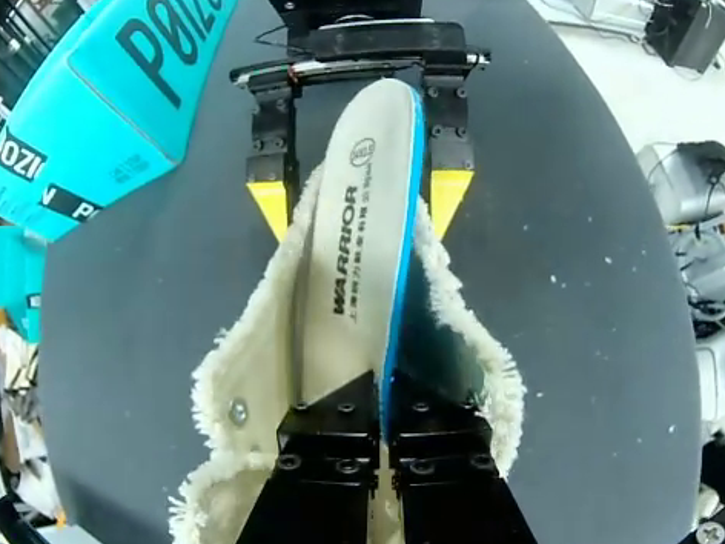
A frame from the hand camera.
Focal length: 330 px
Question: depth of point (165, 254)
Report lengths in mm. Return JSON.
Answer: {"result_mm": 227}

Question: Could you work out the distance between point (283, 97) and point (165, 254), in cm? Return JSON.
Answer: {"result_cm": 16.3}

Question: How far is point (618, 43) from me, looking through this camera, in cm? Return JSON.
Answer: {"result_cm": 99.2}

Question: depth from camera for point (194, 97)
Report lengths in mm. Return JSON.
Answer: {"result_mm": 260}

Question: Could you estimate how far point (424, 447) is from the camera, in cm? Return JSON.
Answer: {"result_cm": 7.5}

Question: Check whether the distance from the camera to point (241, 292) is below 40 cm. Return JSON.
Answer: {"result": true}

